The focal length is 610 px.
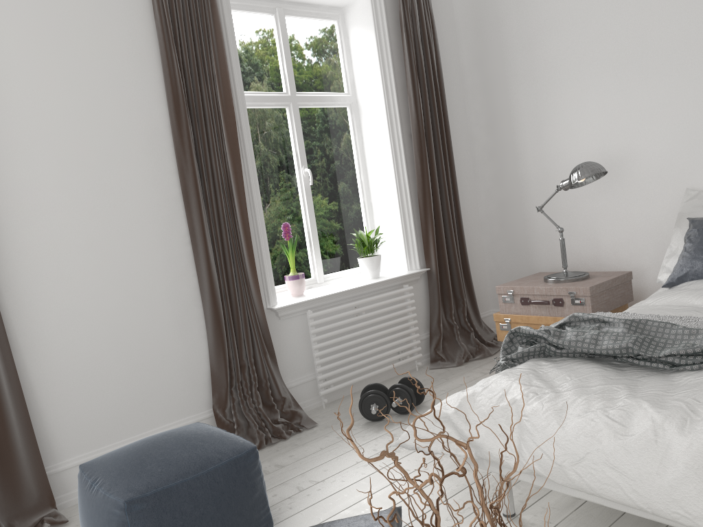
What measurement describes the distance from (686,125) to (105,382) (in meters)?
3.50

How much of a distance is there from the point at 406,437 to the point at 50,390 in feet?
5.59

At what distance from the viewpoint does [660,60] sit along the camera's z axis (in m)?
3.60

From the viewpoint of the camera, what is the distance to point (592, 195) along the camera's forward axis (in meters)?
4.07

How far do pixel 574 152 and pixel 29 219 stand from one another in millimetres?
3305

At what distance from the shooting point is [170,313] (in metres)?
3.19

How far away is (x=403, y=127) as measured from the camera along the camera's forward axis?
430 centimetres

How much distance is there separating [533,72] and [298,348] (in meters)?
2.50

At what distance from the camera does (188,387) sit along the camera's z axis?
324cm

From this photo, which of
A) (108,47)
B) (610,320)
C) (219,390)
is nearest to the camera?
(610,320)

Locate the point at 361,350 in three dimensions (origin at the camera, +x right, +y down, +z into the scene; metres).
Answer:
(0.07, 0.58, 4.01)

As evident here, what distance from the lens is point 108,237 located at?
2.99 m

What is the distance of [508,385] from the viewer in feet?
6.84

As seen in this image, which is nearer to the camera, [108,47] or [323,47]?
[108,47]

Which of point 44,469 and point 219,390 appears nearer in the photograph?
point 44,469

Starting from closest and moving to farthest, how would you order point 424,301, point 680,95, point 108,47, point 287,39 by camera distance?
point 108,47
point 680,95
point 287,39
point 424,301

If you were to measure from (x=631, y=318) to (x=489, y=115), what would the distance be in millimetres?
2641

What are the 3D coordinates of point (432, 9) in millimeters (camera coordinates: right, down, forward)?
(578, -1824, 4365)

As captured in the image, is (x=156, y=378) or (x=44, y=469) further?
(x=156, y=378)

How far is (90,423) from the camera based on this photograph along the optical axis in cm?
292

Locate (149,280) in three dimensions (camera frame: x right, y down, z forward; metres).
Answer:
(-1.03, 0.09, 3.12)

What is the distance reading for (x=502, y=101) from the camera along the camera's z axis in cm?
447

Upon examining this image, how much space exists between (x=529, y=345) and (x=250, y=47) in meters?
2.68
